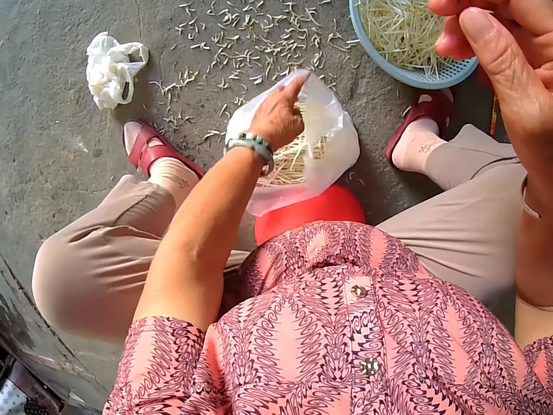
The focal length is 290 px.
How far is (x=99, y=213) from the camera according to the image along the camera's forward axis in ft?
1.04

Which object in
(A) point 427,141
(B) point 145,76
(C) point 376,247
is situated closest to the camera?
(C) point 376,247

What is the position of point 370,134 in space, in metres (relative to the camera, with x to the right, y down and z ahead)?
(0.206, -0.160, 0.594)

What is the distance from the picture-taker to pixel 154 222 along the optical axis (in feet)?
1.26

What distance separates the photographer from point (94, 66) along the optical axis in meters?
0.52

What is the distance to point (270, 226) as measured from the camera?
0.61m

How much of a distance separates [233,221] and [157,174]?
28.3 centimetres

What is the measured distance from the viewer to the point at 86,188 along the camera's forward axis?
702 millimetres

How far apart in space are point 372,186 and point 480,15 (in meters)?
0.58

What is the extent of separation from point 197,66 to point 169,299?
50.5 centimetres

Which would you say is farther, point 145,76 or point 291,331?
point 145,76

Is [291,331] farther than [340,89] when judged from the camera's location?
No

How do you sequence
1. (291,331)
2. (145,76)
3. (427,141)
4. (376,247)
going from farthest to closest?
(145,76) → (427,141) → (376,247) → (291,331)

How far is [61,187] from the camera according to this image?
0.70m

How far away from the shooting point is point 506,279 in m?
0.26

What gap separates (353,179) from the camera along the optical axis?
24.83 inches

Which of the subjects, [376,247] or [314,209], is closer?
[376,247]

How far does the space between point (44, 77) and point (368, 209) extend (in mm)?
972

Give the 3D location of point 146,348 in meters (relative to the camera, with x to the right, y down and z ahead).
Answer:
(-0.098, 0.106, 0.181)

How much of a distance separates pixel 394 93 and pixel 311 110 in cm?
22.1

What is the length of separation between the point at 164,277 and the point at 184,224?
6.0 cm

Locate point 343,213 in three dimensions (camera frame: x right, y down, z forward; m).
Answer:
(0.139, 0.013, 0.589)

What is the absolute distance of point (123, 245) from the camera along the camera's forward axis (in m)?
0.30
